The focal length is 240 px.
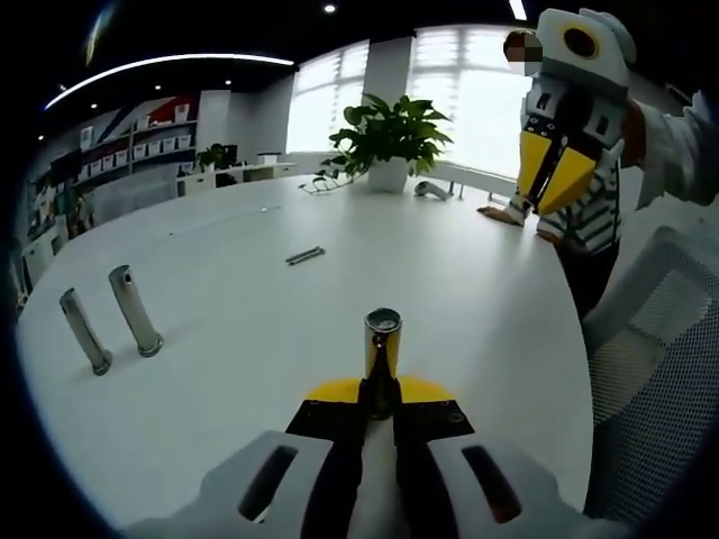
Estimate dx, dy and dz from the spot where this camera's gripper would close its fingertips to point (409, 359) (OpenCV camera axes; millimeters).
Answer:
(19, -1, 34)

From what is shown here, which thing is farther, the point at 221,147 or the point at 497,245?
the point at 221,147

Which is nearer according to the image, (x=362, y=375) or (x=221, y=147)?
(x=362, y=375)

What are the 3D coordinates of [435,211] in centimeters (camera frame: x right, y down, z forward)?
(15.4, -16.1, 58.8)

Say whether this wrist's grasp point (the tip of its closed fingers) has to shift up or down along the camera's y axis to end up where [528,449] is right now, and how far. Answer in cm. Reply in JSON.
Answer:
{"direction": "down", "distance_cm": 4.0}

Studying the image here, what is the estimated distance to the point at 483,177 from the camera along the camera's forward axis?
2.010m

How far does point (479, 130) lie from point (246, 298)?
252.6 cm

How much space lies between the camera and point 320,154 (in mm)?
3240

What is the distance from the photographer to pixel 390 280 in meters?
0.243

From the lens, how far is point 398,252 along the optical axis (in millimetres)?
312

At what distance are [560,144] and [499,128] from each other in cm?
240.6

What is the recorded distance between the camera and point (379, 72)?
7.201 feet

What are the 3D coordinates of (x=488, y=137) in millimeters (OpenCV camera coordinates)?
(1110, -1351, 1877)

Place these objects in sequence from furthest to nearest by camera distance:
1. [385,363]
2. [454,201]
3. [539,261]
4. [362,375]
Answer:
[454,201], [539,261], [362,375], [385,363]

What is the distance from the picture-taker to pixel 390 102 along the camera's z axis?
7.522 feet

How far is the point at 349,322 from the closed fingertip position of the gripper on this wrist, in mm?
70

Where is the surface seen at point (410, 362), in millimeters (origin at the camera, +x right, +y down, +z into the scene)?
(23, 58, 147)

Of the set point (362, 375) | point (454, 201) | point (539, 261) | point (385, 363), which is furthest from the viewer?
point (454, 201)

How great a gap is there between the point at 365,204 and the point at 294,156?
3.796m

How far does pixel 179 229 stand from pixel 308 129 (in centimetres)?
379.8

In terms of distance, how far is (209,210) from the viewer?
466mm

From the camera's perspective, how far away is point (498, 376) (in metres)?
0.136

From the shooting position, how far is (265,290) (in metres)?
0.203

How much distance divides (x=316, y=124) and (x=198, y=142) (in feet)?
8.763

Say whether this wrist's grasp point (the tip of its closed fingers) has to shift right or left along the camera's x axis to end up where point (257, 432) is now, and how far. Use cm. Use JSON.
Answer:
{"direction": "left", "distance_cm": 6.3}

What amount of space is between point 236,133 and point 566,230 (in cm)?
584.1

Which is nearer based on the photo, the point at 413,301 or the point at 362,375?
the point at 362,375
